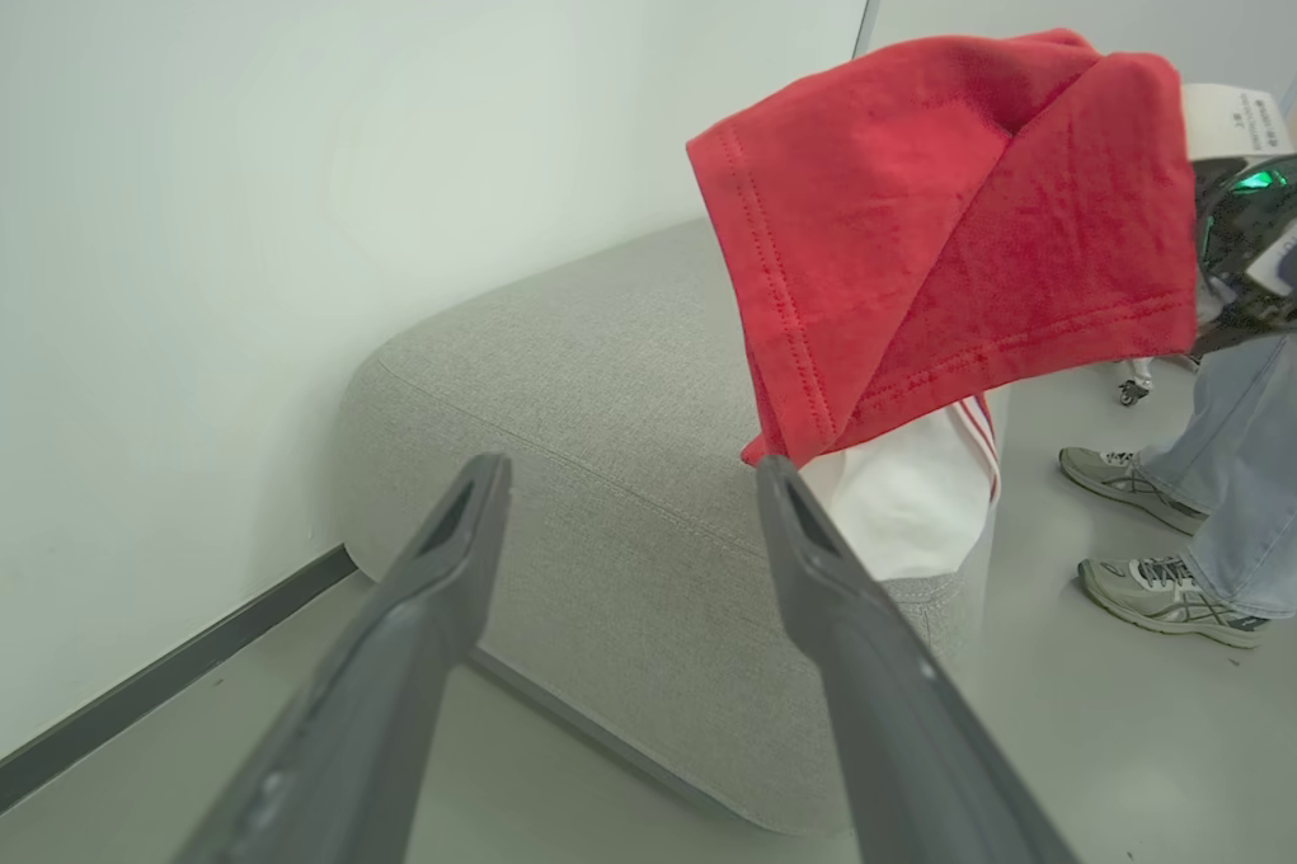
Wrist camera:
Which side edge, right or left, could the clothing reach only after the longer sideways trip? Left
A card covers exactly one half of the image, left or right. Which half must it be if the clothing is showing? Left
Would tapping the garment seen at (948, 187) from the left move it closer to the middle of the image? No
